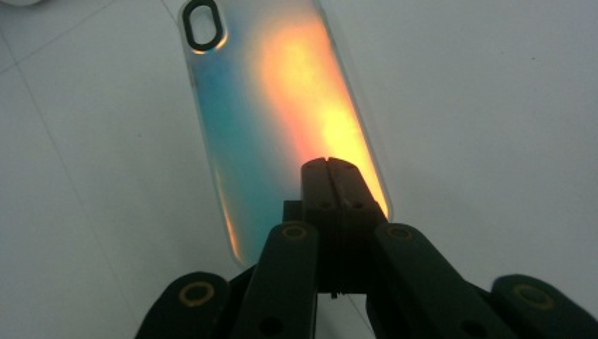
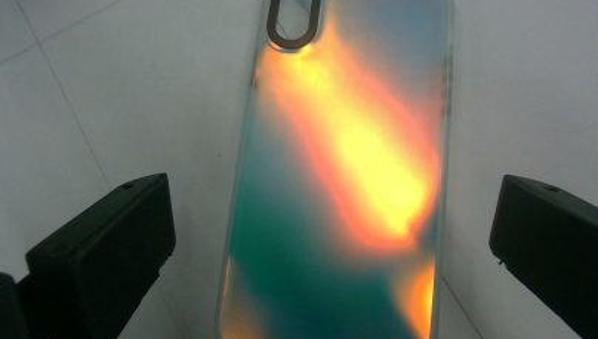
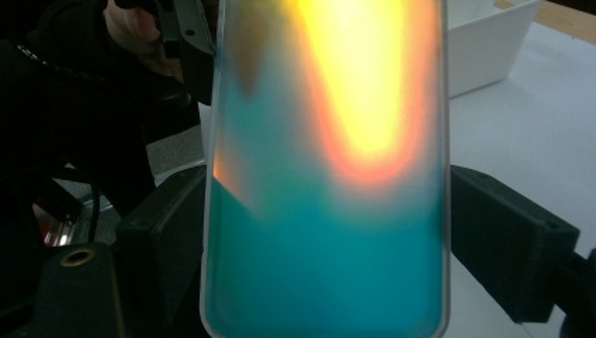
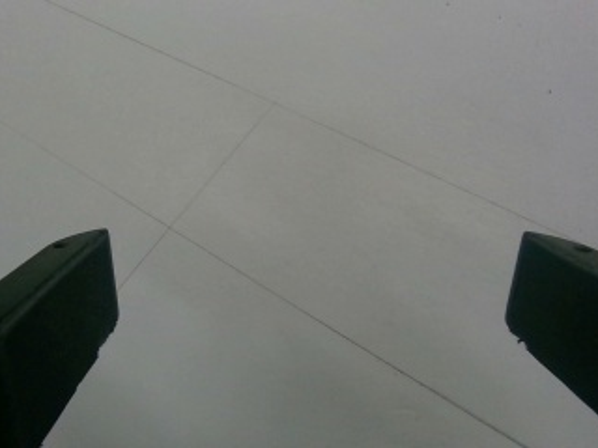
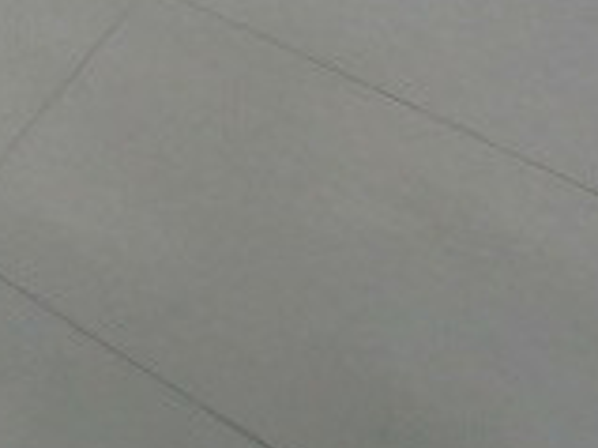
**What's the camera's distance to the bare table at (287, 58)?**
~21.9 centimeters.

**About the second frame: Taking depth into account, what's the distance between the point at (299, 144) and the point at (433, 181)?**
~5.2 centimeters.

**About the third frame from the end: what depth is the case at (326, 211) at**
~8.2 centimeters.

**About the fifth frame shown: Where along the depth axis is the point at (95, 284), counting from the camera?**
~18.4 centimeters.

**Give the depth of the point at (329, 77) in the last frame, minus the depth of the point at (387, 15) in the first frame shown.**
5.9 centimeters.

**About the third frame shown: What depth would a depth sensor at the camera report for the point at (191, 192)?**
~7.4 centimeters.

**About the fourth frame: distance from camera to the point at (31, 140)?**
~21.9 centimeters.

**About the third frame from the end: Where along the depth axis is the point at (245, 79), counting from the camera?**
~8.7 centimeters.

